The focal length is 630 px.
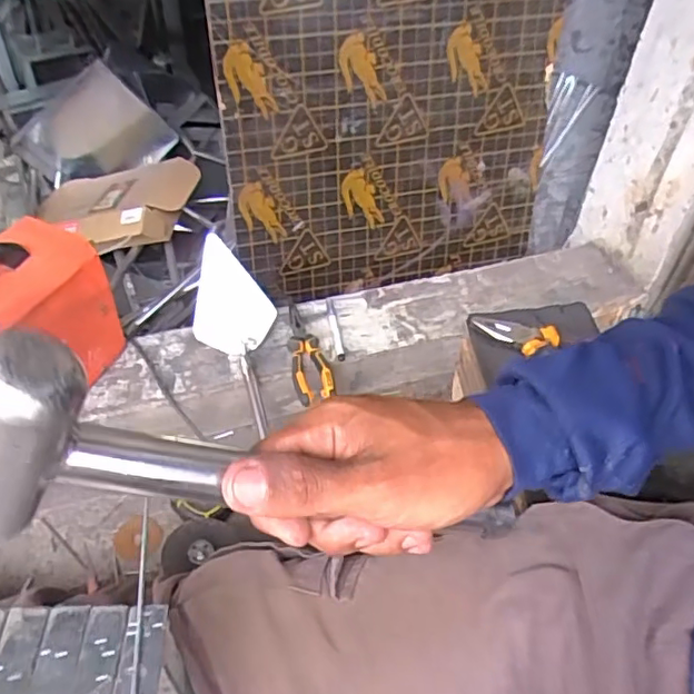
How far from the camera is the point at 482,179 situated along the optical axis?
112.2cm

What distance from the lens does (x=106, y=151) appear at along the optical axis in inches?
61.07

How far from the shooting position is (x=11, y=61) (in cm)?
166.7

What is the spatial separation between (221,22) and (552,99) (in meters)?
0.572

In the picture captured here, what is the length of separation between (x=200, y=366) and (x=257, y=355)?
87 millimetres

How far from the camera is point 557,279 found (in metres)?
1.115

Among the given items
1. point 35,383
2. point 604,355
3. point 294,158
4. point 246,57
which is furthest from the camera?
point 294,158

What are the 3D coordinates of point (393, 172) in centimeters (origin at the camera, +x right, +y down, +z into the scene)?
(7.5, -28.8, 106.1)

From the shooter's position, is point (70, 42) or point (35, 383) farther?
point (70, 42)

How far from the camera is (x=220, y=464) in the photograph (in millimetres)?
260

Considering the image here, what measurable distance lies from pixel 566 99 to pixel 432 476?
103.1 cm

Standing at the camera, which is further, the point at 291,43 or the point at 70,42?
the point at 70,42

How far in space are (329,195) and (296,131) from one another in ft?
0.395

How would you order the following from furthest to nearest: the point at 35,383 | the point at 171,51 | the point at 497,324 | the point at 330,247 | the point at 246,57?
the point at 171,51 > the point at 330,247 > the point at 246,57 > the point at 497,324 > the point at 35,383

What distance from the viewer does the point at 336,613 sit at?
43.9 centimetres

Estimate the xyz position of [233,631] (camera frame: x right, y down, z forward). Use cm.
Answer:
(-8.6, 21.4, 46.6)

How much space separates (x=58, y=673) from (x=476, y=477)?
279mm

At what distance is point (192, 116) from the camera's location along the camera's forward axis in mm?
1569

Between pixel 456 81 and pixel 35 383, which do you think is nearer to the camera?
pixel 35 383

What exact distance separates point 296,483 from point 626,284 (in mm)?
979

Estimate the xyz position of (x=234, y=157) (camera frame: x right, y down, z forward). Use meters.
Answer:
(-0.173, -0.288, 0.956)

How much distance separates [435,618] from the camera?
410 mm

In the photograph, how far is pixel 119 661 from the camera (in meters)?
0.366
